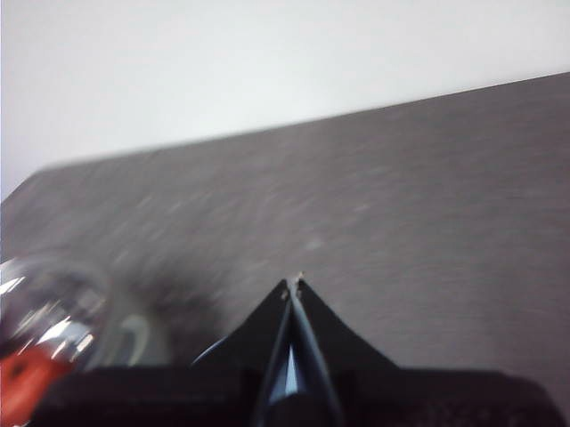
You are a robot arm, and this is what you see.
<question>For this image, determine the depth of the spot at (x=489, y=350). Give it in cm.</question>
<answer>36.7 cm</answer>
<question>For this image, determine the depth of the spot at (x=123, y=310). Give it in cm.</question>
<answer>37.2 cm</answer>
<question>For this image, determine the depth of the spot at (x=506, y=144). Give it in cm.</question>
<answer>56.5 cm</answer>
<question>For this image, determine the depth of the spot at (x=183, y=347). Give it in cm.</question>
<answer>47.1 cm</answer>
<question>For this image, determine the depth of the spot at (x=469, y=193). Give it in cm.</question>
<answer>51.6 cm</answer>
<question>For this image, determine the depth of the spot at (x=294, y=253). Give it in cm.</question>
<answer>53.0 cm</answer>
